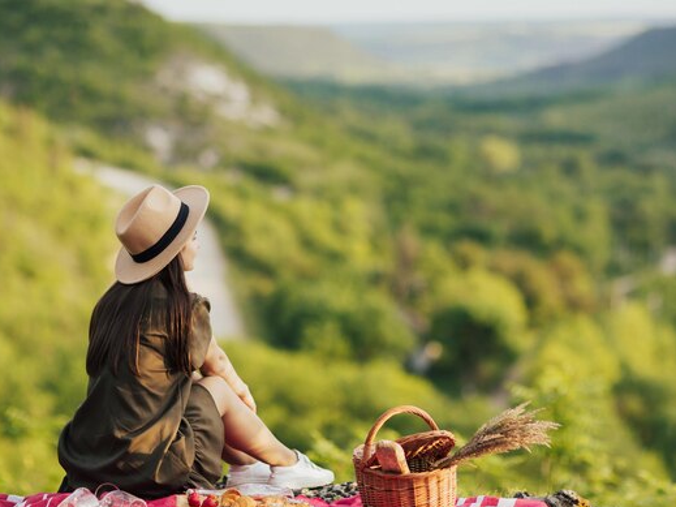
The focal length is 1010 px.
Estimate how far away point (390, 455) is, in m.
4.719
